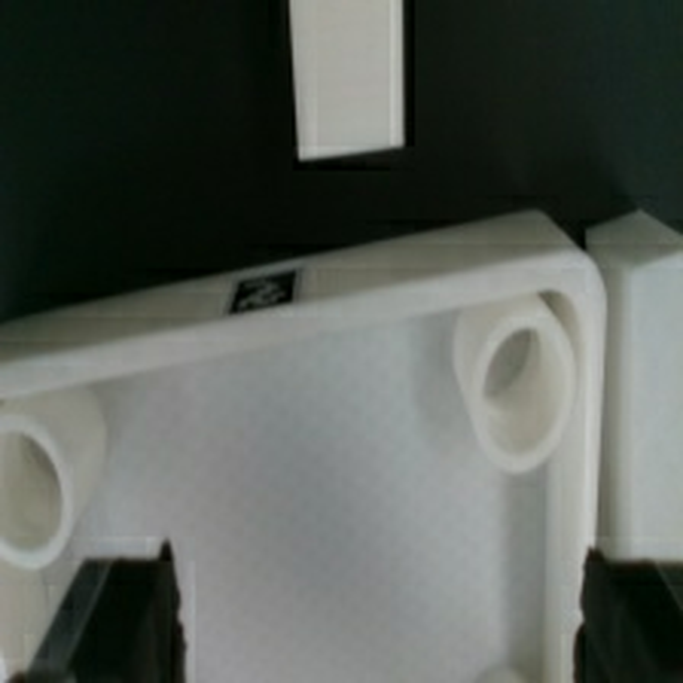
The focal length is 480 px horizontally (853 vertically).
(1) How far away from the viewer does point (266, 123) sit?
Solution: 0.165 m
(2) Which lies at the greater depth: point (349, 333) or point (504, 254)?
Solution: point (349, 333)
(3) What's the length of the vector from point (266, 123) to point (504, 254)?
Solution: 0.083 m
(4) depth from camera for point (547, 419)
Solution: 0.163 m
(5) From point (239, 208), how far is point (474, 50)?
Solution: 0.087 m
